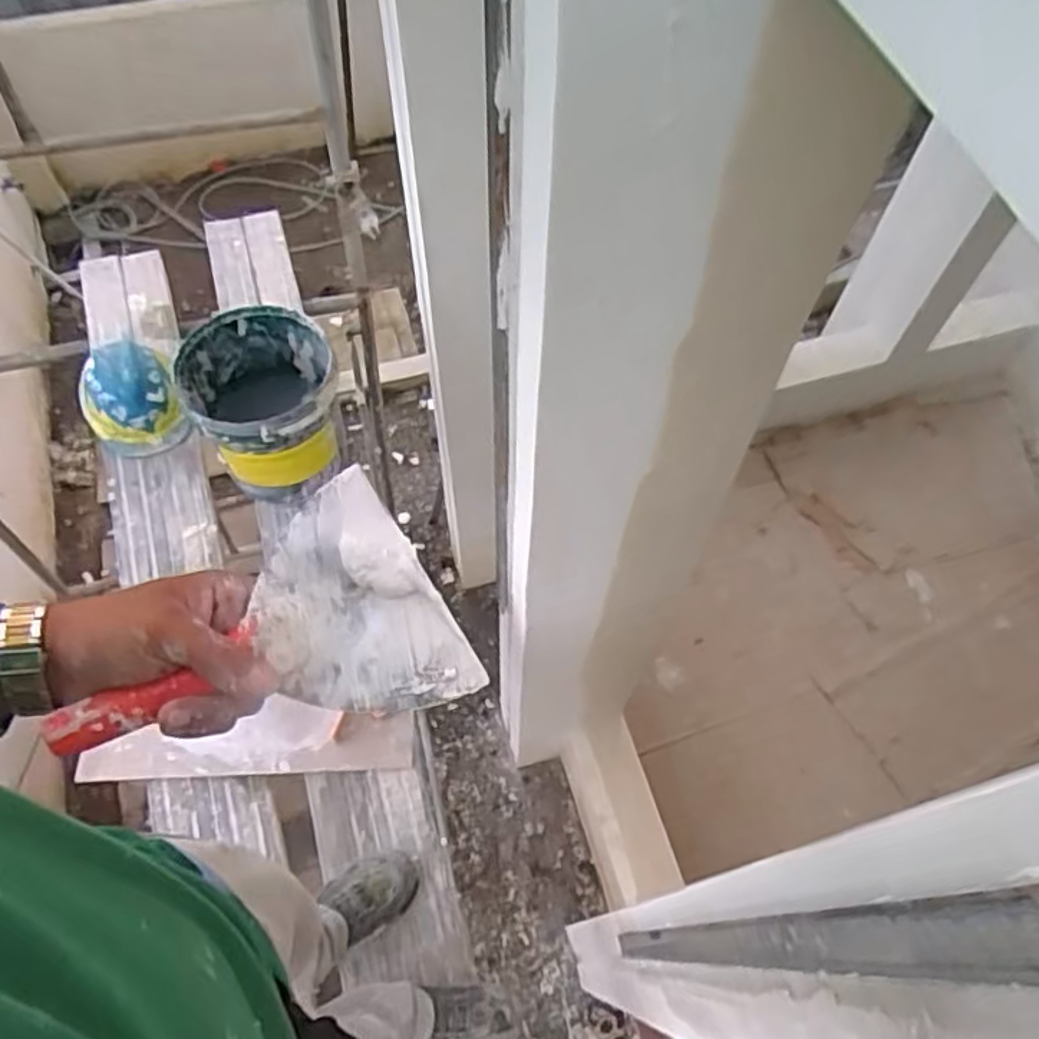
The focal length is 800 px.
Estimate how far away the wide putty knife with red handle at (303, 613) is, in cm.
41.9
